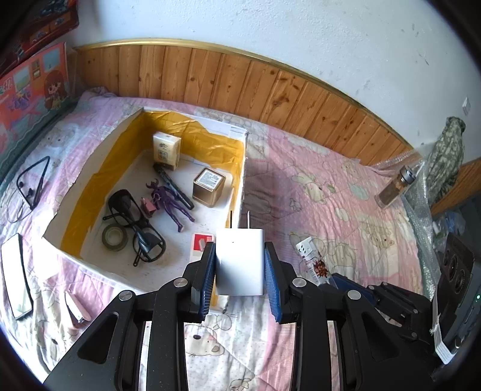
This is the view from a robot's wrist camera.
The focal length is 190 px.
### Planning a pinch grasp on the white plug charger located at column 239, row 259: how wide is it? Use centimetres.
I'd estimate 2.9 centimetres.

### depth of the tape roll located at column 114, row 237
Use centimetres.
I'd say 25.6 centimetres.

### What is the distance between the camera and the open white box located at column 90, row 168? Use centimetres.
It's about 20.8 centimetres away.

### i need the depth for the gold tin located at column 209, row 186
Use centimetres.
The depth is 31.8 centimetres.

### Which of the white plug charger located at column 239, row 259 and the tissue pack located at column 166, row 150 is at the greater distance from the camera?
I think the tissue pack.

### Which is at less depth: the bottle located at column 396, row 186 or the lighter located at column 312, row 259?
Should be the lighter.

